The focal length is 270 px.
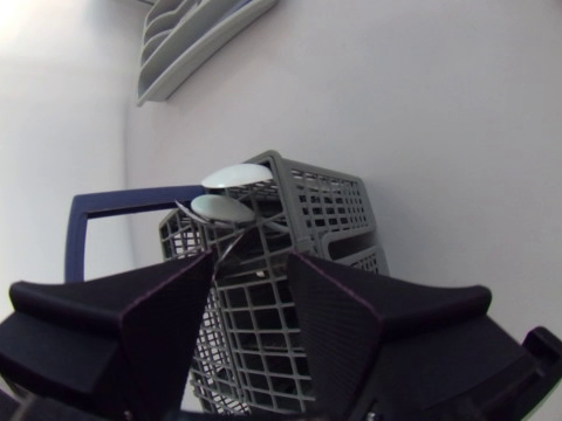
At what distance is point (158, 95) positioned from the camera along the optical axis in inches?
17.03

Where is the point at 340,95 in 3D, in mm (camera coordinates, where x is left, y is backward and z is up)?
(-60, -236, 110)

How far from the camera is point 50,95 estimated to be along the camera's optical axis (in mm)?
480

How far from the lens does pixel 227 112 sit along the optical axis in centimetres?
34.3

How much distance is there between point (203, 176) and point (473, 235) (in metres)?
0.35

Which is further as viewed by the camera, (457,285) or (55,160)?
(55,160)

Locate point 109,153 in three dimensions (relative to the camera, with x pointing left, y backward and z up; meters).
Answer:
(0.468, -0.606, 0.151)

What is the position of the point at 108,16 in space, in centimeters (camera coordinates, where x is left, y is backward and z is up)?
(65.8, -66.4, 75.8)

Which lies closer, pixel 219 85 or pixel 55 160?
pixel 219 85

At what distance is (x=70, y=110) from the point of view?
1.734 feet

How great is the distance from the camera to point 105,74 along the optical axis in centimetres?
63.5

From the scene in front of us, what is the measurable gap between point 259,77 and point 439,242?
27.4cm

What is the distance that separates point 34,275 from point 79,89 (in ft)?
1.79

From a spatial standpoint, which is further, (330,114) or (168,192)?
(330,114)

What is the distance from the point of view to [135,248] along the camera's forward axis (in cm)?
57.2

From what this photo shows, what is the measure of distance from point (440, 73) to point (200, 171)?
33.9 cm

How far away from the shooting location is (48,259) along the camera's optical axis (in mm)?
420

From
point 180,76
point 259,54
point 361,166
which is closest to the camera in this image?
point 361,166

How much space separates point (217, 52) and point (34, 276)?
0.60 metres

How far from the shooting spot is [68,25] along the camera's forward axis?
52.6 centimetres

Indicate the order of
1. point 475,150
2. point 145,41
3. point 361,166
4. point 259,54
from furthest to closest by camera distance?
point 145,41, point 259,54, point 361,166, point 475,150

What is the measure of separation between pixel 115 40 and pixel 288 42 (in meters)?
0.84

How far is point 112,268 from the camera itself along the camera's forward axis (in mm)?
539
